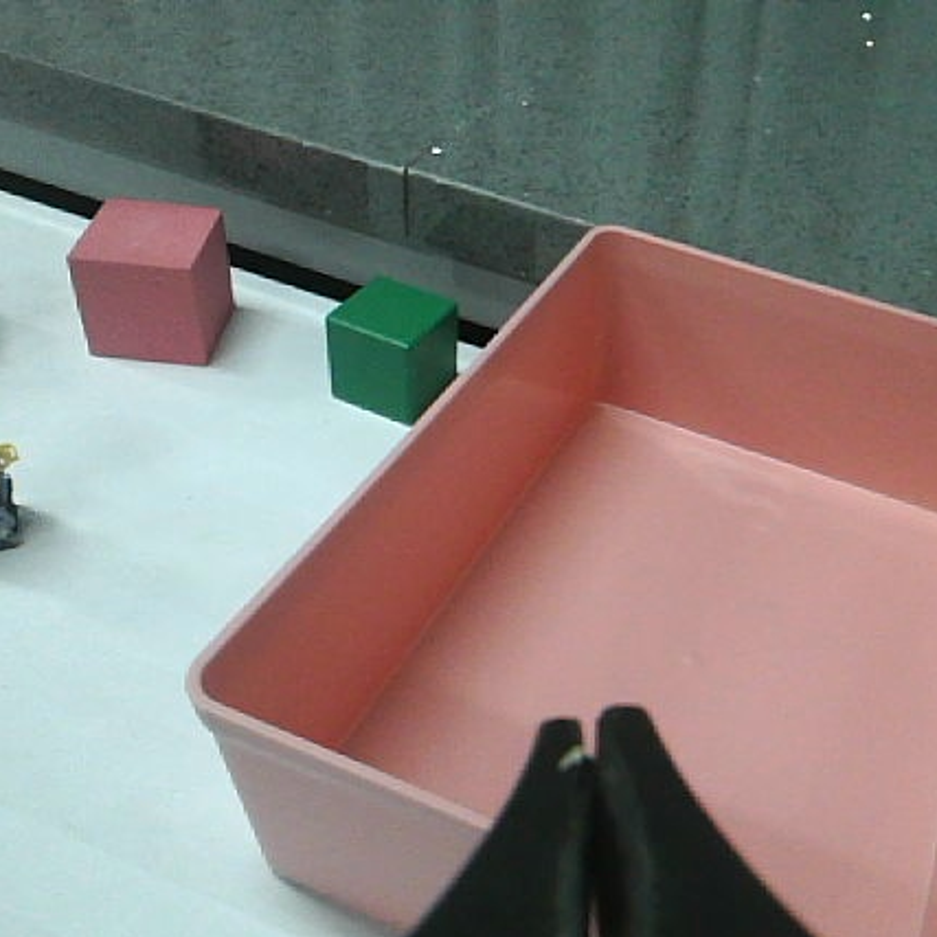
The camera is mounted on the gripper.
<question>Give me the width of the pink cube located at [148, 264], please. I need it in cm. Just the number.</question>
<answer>8.0</answer>
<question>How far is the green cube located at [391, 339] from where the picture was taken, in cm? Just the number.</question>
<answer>52.5</answer>
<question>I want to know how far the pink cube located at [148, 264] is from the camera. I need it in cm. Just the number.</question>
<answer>53.2</answer>
